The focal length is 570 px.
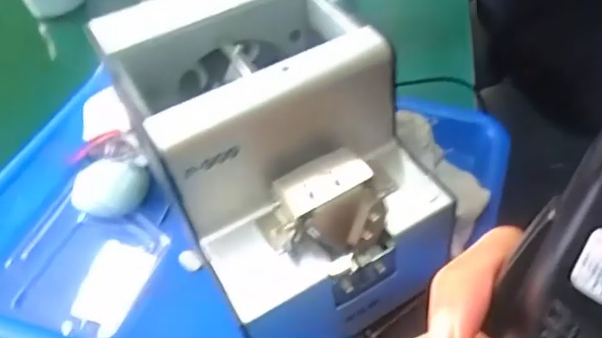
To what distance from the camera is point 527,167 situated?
60.4 centimetres

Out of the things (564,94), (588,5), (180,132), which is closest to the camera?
(180,132)

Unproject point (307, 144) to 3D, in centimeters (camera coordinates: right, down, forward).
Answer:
(0.4, -1.3, 29.5)

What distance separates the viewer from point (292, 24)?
340mm

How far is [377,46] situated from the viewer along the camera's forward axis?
10.99 inches

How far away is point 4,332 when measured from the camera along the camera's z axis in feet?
1.114

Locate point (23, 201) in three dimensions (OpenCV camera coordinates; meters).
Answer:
(-0.188, 0.022, 0.411)

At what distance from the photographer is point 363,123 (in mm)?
302

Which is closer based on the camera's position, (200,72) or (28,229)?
(200,72)

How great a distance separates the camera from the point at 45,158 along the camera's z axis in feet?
1.345

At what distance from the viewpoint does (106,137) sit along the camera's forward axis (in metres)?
0.440

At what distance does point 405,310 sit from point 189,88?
0.182 m

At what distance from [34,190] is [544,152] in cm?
48.3

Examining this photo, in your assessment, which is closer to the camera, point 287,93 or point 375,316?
point 287,93

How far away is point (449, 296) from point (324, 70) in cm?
14.0

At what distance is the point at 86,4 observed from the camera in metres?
0.641

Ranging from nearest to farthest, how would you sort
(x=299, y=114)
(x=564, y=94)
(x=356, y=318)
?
1. (x=299, y=114)
2. (x=356, y=318)
3. (x=564, y=94)

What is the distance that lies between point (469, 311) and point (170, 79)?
23.0 centimetres

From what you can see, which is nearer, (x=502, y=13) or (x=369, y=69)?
(x=369, y=69)

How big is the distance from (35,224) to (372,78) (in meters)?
0.270

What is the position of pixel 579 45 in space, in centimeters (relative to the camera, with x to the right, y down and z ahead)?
(28.7, -12.7, 56.1)

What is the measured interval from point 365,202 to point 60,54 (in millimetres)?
507

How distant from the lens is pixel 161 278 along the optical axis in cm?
37.3
